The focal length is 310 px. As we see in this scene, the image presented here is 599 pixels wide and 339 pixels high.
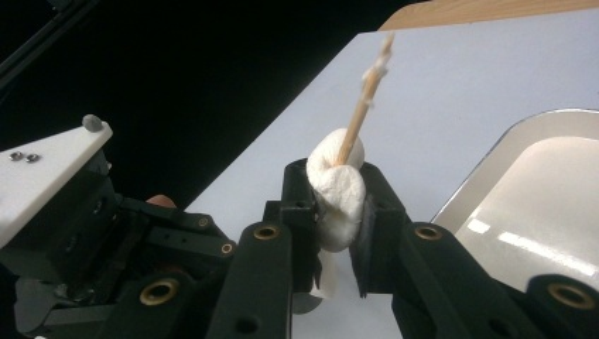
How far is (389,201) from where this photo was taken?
0.081 meters

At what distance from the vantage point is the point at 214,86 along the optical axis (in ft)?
3.225

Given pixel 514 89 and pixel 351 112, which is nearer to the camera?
pixel 514 89

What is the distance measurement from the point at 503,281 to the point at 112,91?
1.007m

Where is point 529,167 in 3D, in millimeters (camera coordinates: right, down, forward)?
(149, -1, 197)

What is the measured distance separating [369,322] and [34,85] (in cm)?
102.9

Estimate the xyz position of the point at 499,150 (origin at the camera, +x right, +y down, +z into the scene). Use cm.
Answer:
(13.2, -1.2, 20.1)

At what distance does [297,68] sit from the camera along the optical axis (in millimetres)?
1075

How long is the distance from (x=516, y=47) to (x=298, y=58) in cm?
85.8

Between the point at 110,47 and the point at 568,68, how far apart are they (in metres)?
0.987

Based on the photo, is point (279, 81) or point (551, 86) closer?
point (551, 86)

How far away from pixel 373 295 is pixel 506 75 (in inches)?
8.50

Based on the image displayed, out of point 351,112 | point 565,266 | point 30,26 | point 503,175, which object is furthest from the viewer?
point 30,26

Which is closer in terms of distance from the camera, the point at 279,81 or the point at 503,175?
the point at 503,175

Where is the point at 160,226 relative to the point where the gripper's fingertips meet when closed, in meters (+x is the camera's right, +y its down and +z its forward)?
(-0.084, 0.025, 0.053)

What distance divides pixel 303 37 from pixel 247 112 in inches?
12.54

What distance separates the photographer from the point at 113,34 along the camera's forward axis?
0.839m

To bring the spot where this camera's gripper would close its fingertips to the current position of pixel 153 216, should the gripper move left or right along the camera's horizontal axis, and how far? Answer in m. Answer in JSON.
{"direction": "left", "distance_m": 0.087}

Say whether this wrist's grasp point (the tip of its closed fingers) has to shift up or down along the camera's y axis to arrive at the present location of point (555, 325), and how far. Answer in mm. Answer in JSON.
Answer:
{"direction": "down", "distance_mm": 19}

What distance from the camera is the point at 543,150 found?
198 millimetres

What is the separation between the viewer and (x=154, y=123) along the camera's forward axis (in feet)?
3.118

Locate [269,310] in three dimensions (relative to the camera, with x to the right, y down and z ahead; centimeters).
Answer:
(-0.5, 2.3, 5.0)

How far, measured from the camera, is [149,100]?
3.028 feet

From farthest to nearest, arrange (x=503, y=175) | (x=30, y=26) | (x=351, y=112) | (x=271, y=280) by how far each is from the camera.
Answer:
1. (x=30, y=26)
2. (x=351, y=112)
3. (x=503, y=175)
4. (x=271, y=280)

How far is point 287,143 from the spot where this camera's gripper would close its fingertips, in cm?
30.3

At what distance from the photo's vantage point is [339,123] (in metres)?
0.369

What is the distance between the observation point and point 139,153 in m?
0.962
